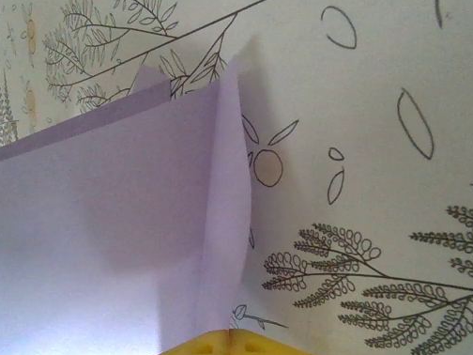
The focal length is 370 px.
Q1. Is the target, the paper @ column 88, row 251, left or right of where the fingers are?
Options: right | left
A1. left

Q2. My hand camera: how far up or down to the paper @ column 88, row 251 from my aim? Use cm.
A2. Up: 1.1 centimetres.

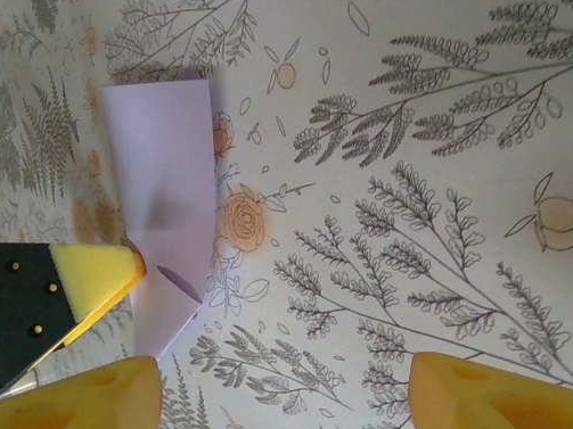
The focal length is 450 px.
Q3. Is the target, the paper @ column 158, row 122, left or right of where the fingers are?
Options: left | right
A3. left

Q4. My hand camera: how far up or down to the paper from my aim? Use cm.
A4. Up: 1.5 centimetres.

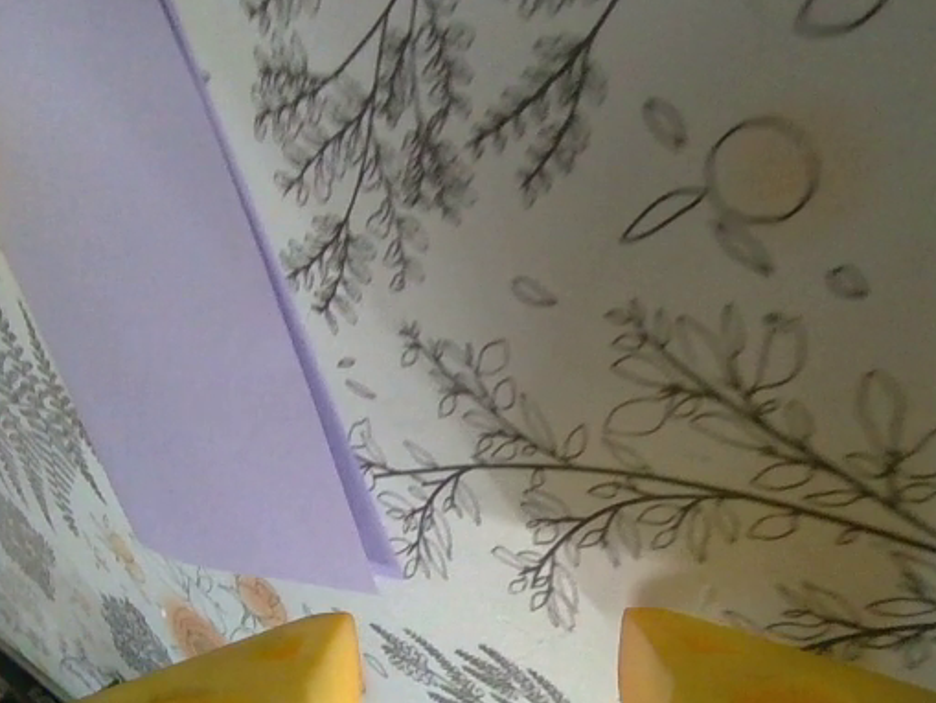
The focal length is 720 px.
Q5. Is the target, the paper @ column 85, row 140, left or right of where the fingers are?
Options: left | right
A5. left

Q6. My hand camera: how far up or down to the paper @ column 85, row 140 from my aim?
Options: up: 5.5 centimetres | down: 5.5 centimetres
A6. up: 5.5 centimetres

